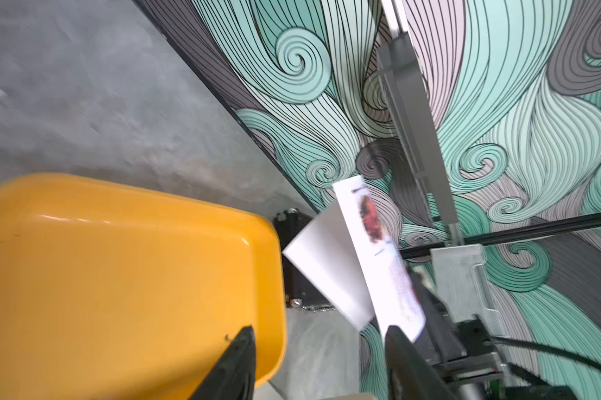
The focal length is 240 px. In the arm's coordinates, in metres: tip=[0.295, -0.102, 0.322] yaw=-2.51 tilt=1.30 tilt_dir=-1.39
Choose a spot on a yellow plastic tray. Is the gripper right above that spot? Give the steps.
Yellow plastic tray: at (131, 277)
Going straight down, the gripper lands at: (53, 352)
Error right in the picture ≈ 0.038 m
Error up in the picture ≈ 0.080 m
Picture right, in the arm's axes = (cos(yaw), sin(yaw)) = (cos(-2.51), sin(-2.51)) = (-0.807, -0.590)
Picture up, in the arm's axes = (-sin(yaw), cos(yaw)) = (0.590, -0.807)
Move = error right × picture right + error up × picture up = 0.038 × (-0.807, -0.590) + 0.080 × (0.590, -0.807) = (0.017, -0.087) m
New position = tip + move = (0.295, -0.102) + (0.017, -0.087) = (0.312, -0.189) m
Length of the move = √(0.017² + (-0.087)²) = 0.089 m
Lined up (within 0.02 m)? 0.089 ≥ 0.02, so no
